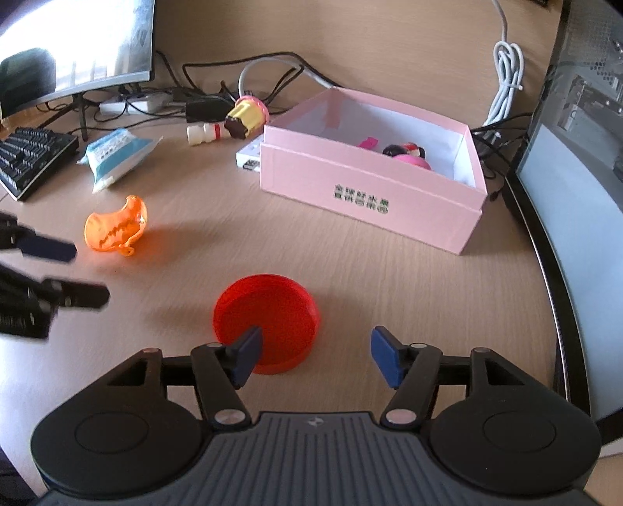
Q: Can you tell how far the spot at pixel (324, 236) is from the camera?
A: roughly 24.1 centimetres
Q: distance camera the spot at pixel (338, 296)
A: roughly 20.2 centimetres
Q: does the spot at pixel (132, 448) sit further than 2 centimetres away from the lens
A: yes
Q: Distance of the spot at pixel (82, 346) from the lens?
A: roughly 14.9 centimetres
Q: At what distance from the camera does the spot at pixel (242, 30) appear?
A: roughly 34.8 centimetres
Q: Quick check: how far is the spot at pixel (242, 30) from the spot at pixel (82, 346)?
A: roughly 48.9 centimetres
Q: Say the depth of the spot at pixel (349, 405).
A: roughly 15.1 centimetres
